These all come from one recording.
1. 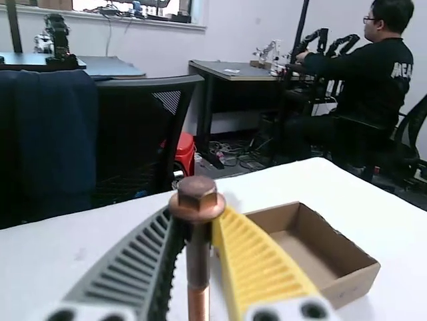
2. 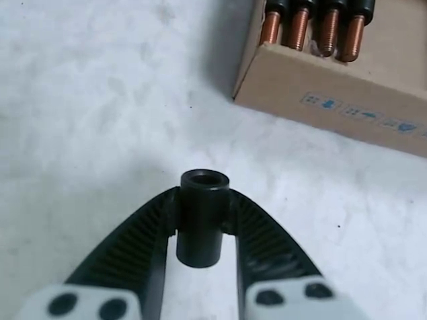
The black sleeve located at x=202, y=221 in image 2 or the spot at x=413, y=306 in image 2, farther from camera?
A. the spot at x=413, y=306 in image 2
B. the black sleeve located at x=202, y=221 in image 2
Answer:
A
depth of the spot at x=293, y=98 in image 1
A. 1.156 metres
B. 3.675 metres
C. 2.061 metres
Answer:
C
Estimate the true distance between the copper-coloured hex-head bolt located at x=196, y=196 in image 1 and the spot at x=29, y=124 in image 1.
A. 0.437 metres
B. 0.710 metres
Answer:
A
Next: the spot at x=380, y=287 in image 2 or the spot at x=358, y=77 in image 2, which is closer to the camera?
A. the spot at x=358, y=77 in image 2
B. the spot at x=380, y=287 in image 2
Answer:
A
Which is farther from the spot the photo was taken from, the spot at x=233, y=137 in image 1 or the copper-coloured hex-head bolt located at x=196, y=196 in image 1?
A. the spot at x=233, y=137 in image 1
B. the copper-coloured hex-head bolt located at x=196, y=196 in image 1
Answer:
A
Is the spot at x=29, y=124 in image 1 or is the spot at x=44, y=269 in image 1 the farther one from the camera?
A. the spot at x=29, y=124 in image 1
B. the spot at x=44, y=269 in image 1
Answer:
A
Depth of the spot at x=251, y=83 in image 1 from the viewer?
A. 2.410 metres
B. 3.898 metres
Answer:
A
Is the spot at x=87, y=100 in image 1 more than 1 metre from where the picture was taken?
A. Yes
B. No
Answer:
B
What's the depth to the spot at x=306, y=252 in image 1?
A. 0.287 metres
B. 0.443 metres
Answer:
B
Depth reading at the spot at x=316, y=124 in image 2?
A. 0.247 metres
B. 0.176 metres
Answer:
B
